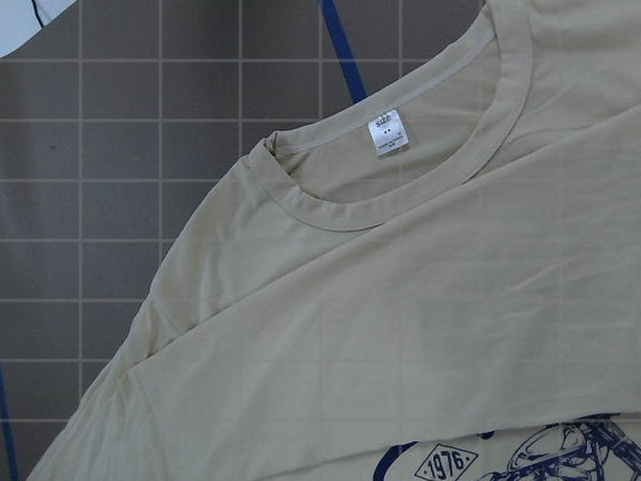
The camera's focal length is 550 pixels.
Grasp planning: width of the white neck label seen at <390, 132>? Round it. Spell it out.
two centimetres
